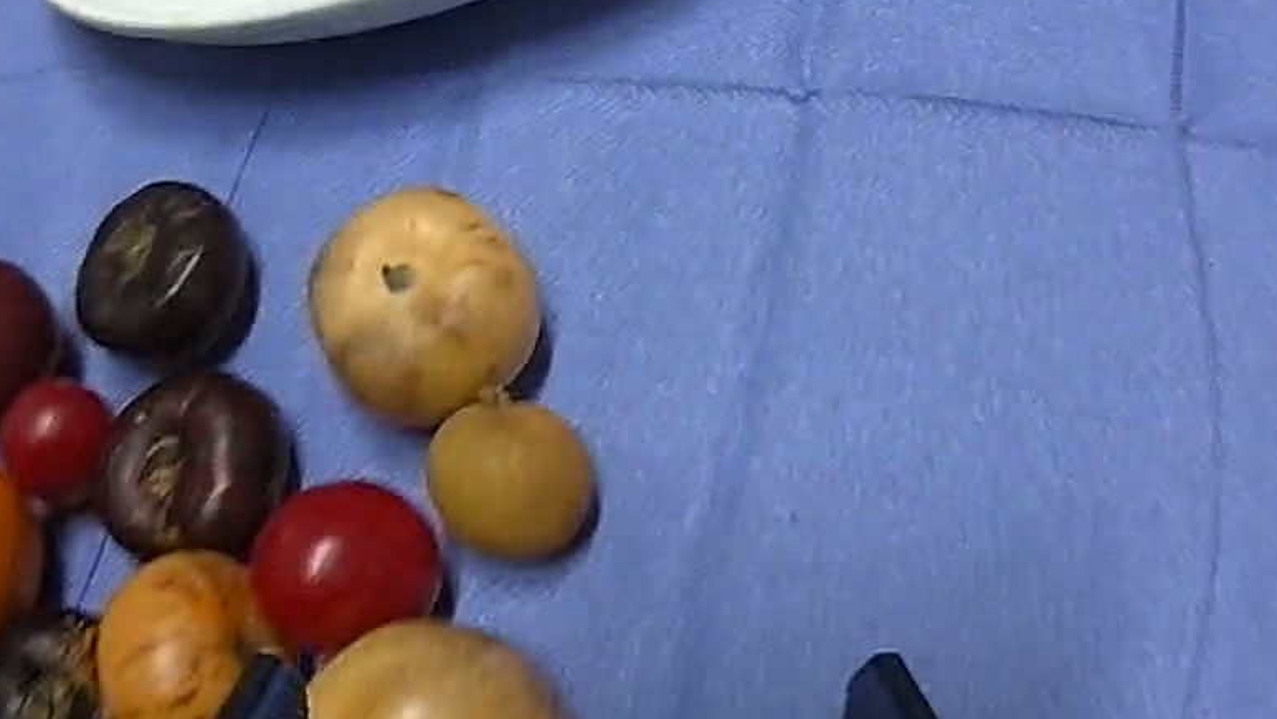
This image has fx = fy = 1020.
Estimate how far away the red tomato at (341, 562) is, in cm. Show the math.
Actual span ≈ 3.3 cm
Endpoints: (255, 596), (432, 527)
Span in pixels = √((432 − 255)² + (596 − 527)²) = 190 px
Distance = focal length × actual span / span in pixels = 1020 × 3.3 / 190 = 17.7 cm
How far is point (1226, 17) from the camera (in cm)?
18.9
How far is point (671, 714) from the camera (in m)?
0.17
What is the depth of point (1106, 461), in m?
0.16
